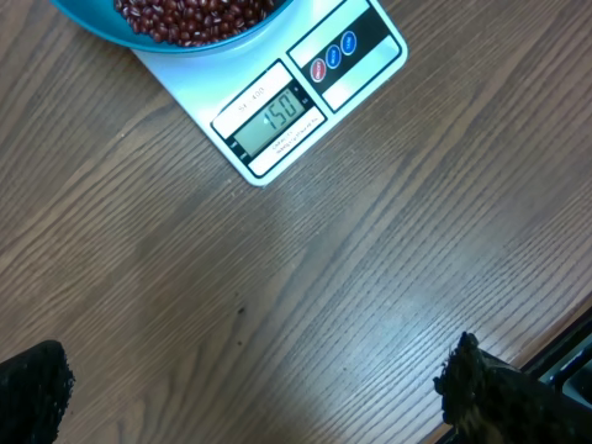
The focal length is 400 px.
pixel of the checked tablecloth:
can't see any checked tablecloth
scale in frame:
Y
